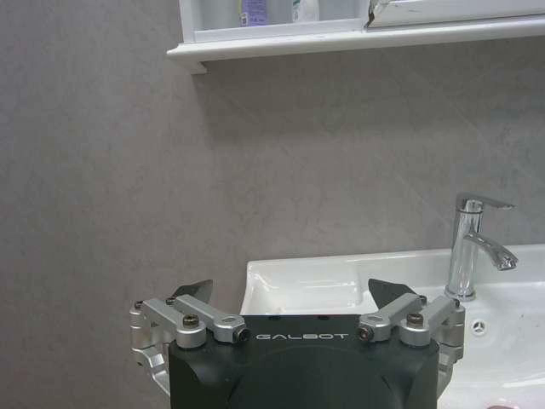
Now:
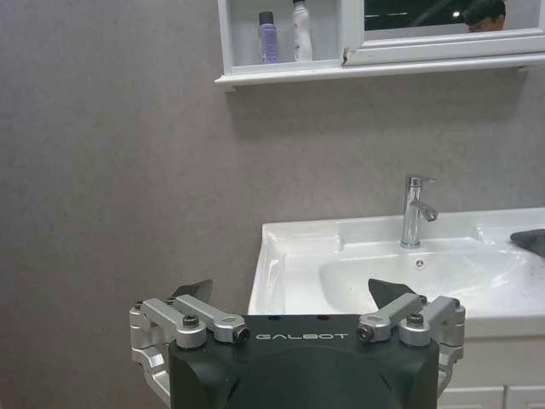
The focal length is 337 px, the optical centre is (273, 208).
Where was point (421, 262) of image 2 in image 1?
[480, 326]
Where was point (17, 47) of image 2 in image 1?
out of view
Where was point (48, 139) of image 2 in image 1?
out of view
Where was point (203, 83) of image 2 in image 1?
[159, 60]
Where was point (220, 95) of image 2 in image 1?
[184, 79]
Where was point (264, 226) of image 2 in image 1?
[250, 264]
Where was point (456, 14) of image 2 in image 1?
out of view
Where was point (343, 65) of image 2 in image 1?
[367, 26]
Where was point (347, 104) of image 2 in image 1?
[369, 91]
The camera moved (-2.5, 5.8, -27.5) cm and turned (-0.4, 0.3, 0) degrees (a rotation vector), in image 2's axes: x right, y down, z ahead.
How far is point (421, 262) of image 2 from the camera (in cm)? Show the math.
In image 1: (480, 326)
Lens distortion: small
With the camera's turn undone = (480, 326) rotated by (0.4, -0.3, 0) degrees = (477, 323)
Shift in y = 323 - 262 = 61 px
Pixels from centre = 323 - 208 = 115 px
Depth = (focal length * move down - pixels from centre * move ahead) / shift = (337 * 5.8 - 115 * (-27.5)) / 61 = (1954.6 - (-3162.5)) / 61 = 5117.1 / 61 = 83.9 cm
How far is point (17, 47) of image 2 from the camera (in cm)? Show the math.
In image 1: out of view, so can't triangulate
Depth ~ 87.3 cm
